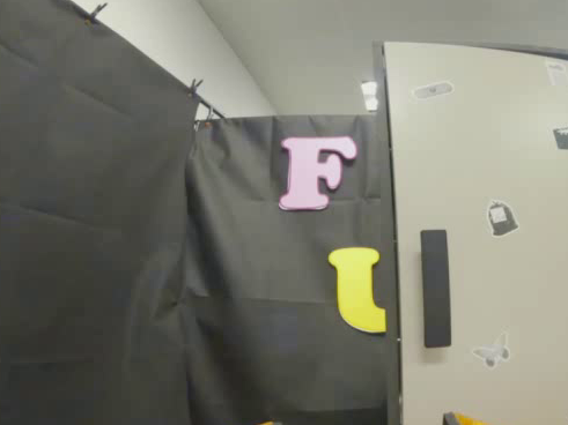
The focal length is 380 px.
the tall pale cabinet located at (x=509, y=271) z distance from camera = 18 inches
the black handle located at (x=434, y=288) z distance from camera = 18 inches
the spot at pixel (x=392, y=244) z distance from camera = 21 inches
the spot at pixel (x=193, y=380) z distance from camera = 45 inches
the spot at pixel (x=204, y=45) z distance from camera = 96 inches
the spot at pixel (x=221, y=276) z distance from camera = 50 inches
